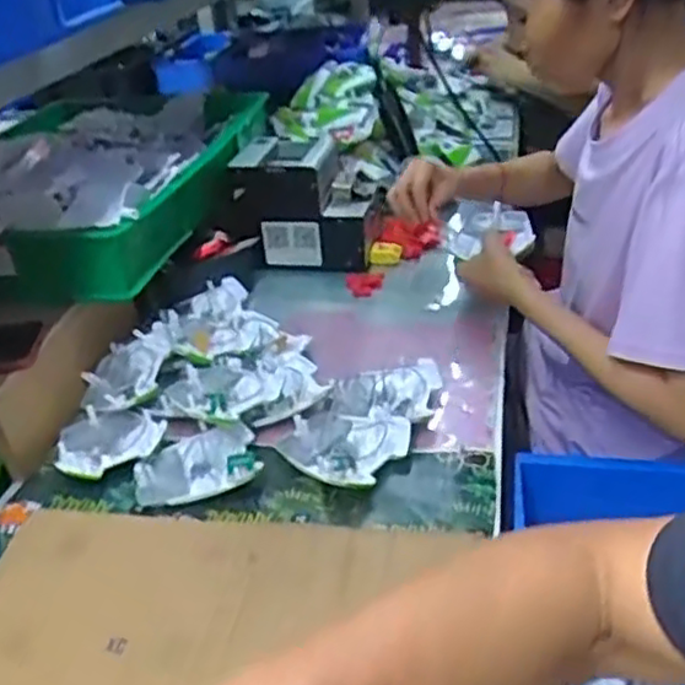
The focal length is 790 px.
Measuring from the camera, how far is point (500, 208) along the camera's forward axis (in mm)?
985

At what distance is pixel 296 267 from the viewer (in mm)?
1045

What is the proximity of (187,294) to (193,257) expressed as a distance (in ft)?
0.15

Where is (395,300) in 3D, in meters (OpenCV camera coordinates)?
(0.066, -0.053, 0.995)

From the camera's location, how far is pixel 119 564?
2.038 ft

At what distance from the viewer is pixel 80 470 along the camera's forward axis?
2.255 ft

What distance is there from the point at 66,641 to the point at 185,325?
15.96 inches

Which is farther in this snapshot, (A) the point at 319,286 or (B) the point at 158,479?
(A) the point at 319,286

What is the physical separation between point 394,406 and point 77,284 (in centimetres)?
34.3

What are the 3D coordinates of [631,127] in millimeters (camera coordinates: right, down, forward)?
(276, -206, 775)

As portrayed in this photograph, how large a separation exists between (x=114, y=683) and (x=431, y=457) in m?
0.33

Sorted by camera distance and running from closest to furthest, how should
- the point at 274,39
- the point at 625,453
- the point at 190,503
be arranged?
the point at 190,503, the point at 625,453, the point at 274,39

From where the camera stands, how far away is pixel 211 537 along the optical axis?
2.096ft

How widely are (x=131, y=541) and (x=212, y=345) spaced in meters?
0.26

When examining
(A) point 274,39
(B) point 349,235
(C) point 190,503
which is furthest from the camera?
(A) point 274,39

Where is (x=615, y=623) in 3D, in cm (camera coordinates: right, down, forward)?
(11.8, 12.1, 34.4)

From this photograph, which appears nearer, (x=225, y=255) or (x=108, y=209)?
(x=108, y=209)

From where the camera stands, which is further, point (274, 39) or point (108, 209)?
point (274, 39)

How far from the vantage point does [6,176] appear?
0.85 meters

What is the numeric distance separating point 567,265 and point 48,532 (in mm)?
622

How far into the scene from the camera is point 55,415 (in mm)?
771

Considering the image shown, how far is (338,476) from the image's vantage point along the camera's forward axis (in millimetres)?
679

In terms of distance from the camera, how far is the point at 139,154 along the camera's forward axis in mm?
1005
